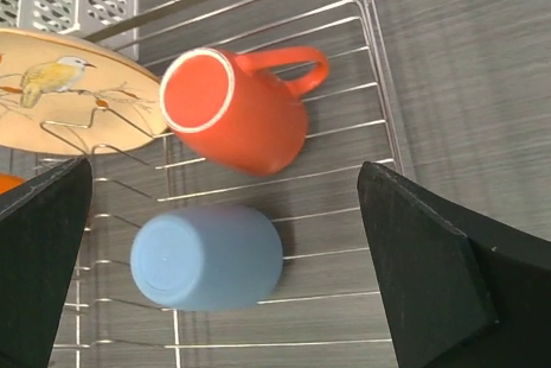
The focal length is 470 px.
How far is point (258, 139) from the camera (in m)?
0.305
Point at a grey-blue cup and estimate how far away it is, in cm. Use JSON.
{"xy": [206, 257], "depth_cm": 26.2}
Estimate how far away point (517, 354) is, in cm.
6.7
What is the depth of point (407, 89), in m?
0.362
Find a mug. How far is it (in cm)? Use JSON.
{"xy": [235, 112], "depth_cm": 28.5}
